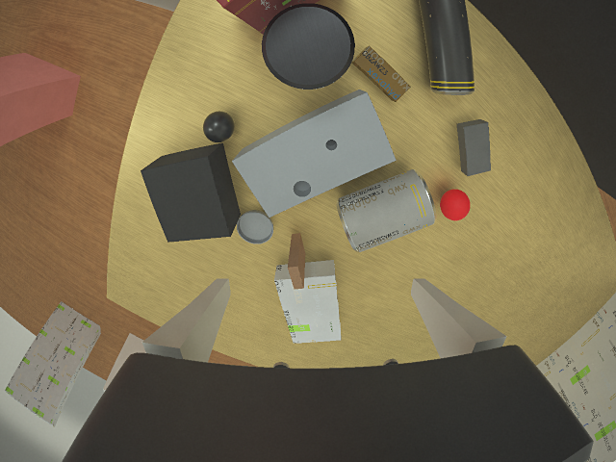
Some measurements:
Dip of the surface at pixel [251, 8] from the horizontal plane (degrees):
90
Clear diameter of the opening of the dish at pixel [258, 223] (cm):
5
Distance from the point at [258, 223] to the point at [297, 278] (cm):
10
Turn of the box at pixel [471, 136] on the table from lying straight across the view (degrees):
72
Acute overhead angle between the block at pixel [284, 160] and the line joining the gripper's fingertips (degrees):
28
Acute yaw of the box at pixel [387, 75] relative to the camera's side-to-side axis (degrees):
40
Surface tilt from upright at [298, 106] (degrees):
90
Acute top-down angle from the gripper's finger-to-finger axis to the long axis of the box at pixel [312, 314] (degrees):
81
